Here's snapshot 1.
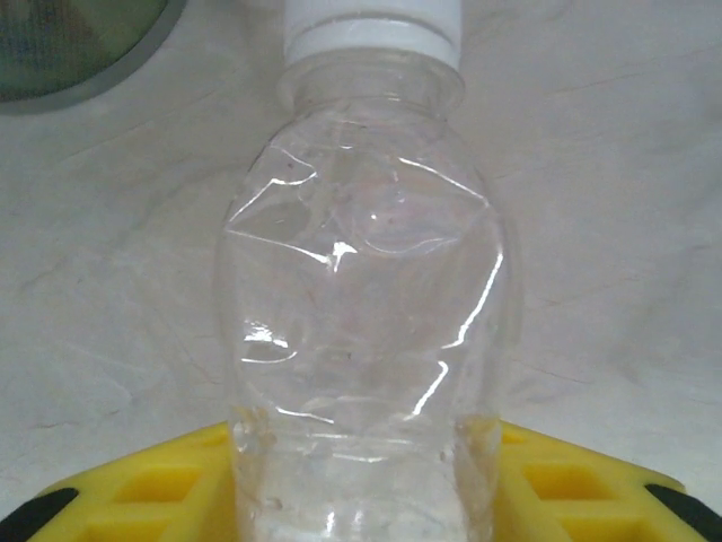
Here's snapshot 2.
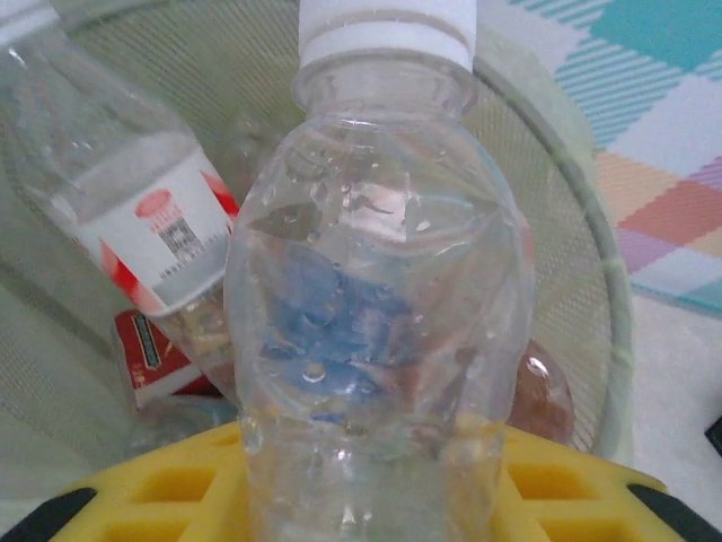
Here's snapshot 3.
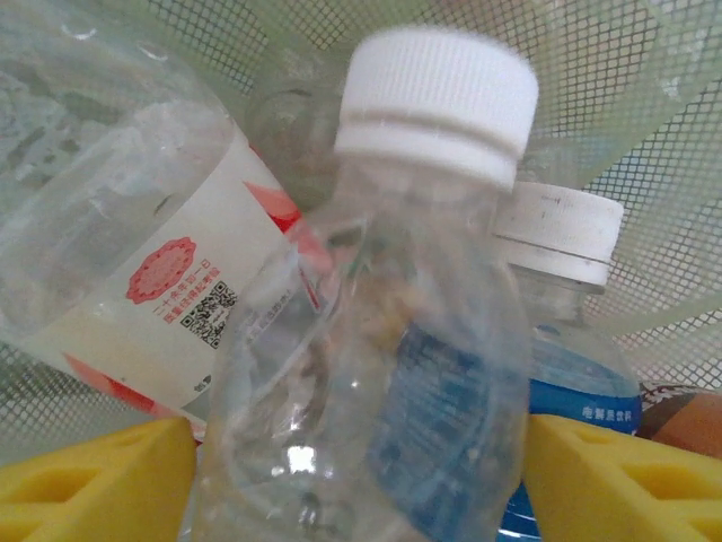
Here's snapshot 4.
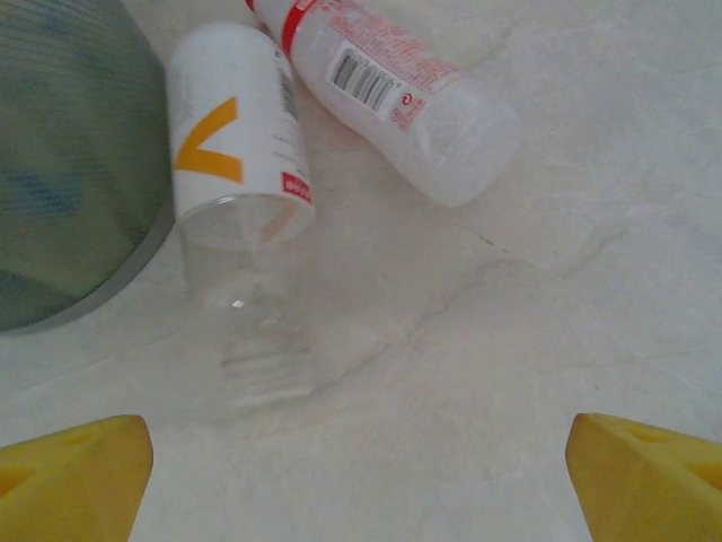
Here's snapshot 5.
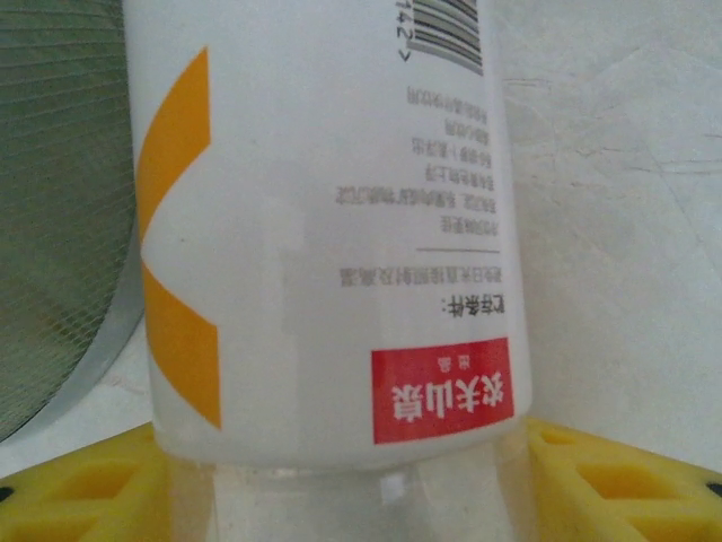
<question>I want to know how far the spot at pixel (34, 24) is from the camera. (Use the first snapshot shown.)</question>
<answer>~7.8 in</answer>
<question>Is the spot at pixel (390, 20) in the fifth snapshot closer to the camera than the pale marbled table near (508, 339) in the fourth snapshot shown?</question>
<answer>Yes</answer>
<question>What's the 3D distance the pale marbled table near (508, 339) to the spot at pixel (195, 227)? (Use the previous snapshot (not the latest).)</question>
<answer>~6.2 in</answer>
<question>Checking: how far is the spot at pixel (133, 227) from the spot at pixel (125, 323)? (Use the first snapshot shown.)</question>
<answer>~2.2 in</answer>
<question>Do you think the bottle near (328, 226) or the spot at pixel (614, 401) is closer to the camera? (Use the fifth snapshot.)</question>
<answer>The bottle near (328, 226)</answer>
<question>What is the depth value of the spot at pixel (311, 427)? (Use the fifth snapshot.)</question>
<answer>~2.2 in</answer>
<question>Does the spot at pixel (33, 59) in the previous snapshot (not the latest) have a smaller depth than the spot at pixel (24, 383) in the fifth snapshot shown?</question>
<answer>No</answer>
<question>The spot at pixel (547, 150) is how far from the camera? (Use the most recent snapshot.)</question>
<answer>~4.3 in</answer>
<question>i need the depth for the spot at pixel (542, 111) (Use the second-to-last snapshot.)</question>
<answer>~9.9 in</answer>
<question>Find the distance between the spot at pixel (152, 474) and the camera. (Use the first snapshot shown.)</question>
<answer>~2.8 in</answer>
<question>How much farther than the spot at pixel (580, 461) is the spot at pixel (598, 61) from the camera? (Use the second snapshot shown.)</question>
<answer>~10.0 in</answer>
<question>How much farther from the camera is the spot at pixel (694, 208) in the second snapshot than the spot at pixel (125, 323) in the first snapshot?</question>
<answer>7.3 in</answer>
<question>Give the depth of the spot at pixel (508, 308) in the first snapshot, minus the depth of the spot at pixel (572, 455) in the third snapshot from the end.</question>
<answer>7.2 in</answer>
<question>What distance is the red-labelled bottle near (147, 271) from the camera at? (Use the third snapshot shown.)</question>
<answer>~3.0 in</answer>
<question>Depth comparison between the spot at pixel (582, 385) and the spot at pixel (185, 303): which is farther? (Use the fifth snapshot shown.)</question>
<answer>The spot at pixel (582, 385)</answer>
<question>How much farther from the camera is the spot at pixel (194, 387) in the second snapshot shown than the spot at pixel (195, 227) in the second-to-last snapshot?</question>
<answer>2.6 in</answer>
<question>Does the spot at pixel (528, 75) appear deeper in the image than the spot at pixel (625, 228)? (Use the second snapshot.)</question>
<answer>No</answer>
